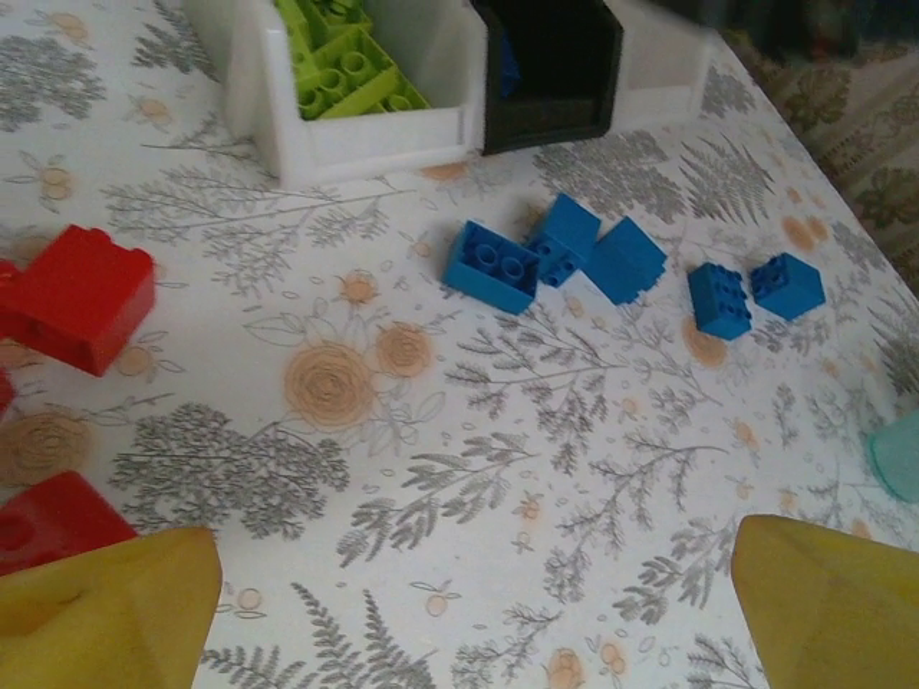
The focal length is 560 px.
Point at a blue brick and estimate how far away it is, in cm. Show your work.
Pixel: (715, 287)
Opposite edges: (713, 265), (727, 340)
Size in the image = √((727 - 713)² + (340 - 265)²) = 76 px
Physical size ≈ 5.3 cm
Depth = focal length · physical size / size in the image = 560 · 5.3 / 76 = 39.1 cm
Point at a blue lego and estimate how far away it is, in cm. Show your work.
Pixel: (490, 269)
Opposite edges: (451, 248), (534, 290)
Size in the image = √((534 - 451)² + (290 - 248)²) = 93 px
Physical size ≈ 5.1 cm
Depth = focal length · physical size / size in the image = 560 · 5.1 / 93 = 30.7 cm
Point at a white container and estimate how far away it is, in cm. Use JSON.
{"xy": [432, 36], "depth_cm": 30.7}
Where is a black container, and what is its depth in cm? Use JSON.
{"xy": [566, 42], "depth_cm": 38.3}
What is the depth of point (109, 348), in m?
0.20
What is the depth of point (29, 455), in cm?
19.2
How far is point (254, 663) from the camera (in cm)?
19.4
